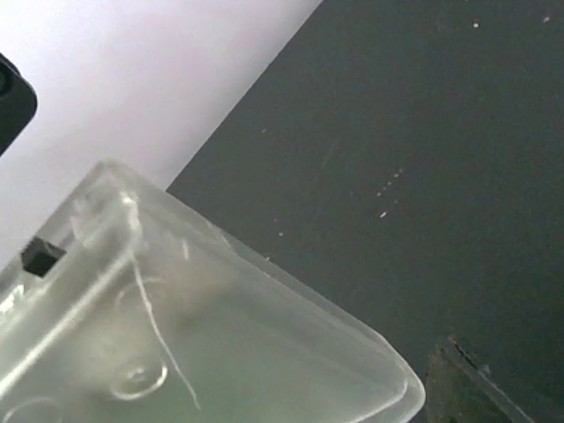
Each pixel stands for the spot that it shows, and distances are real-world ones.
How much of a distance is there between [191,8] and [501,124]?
1.273ft

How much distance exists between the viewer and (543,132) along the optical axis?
14.83 inches

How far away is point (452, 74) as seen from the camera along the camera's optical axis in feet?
1.47

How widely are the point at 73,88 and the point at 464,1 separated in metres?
0.43

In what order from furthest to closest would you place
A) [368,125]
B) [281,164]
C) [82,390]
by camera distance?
[281,164] → [368,125] → [82,390]

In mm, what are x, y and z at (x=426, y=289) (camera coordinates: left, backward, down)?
(-102, -374, 55)

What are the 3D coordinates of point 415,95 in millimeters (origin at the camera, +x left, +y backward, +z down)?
(-119, -463, -104)

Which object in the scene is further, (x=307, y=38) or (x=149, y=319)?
(x=307, y=38)

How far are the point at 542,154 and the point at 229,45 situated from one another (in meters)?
0.42

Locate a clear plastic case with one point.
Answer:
(178, 356)

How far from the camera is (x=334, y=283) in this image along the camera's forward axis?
423 millimetres

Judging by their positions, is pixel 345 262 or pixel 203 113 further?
pixel 203 113

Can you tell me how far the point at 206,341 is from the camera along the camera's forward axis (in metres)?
0.07

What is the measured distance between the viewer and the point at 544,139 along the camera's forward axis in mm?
373

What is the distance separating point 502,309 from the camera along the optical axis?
0.34 m

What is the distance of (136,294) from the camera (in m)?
0.06

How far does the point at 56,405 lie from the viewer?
0.203ft

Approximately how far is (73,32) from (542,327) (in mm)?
523
